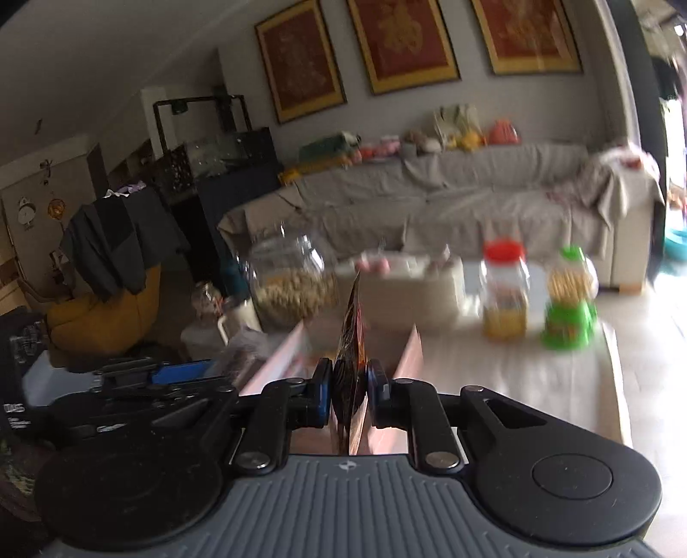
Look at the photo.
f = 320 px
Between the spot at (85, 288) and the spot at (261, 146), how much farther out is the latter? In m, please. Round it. 1.2 m.
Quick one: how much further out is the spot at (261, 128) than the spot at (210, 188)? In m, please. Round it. 0.5 m.
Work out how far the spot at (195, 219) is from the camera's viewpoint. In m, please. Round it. 2.1 m.
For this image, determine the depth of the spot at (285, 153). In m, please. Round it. 2.6 m.
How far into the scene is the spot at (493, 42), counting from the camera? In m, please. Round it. 1.5 m.
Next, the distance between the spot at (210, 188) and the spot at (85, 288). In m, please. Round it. 1.1 m.
